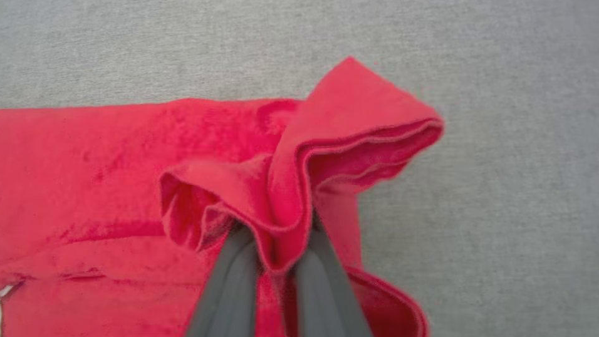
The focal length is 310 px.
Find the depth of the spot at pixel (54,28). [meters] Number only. 0.210
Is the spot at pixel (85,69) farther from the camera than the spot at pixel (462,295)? Yep
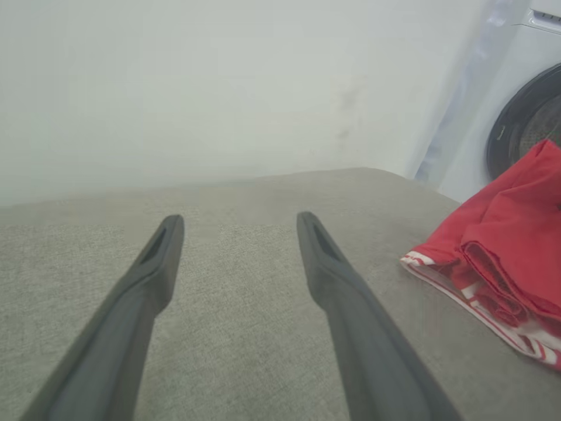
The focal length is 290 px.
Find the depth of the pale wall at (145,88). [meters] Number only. 0.429
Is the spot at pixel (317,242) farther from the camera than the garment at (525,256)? Nope
